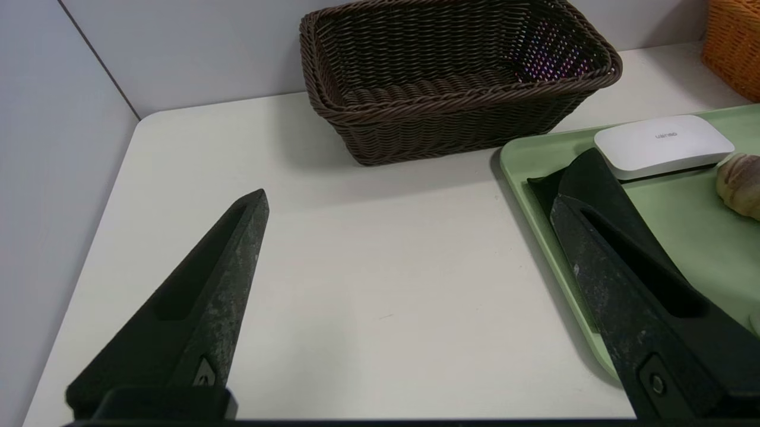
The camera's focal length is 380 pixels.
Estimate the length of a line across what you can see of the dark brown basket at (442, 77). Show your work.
Physical size: about 29.5 cm
Edge pixels: (307, 91), (613, 49)
Apparent size = sqrt((613 - 307)^2 + (91 - 49)^2) = 309 px
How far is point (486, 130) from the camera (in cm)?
39.8
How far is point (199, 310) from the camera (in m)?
0.07
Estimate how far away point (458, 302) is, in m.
0.32
